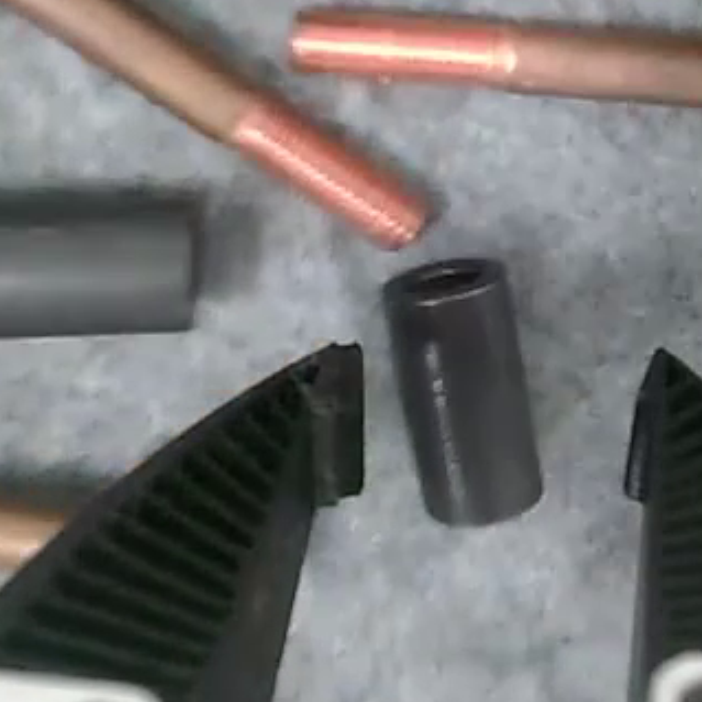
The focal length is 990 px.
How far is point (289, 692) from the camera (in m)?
0.156
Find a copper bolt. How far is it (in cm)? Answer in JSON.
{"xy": [571, 60], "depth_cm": 13.7}
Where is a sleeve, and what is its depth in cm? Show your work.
Location: (461, 390)
Endpoints: (440, 260), (486, 525)
Apparent span = √((486 − 440)² + (525 − 260)²) = 269 px
True span ≈ 3.7 cm
Distance = focal length × true span ÷ apparent span = 990 × 3.7 ÷ 269 = 13.6 cm
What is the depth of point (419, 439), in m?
0.139
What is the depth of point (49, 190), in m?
0.136
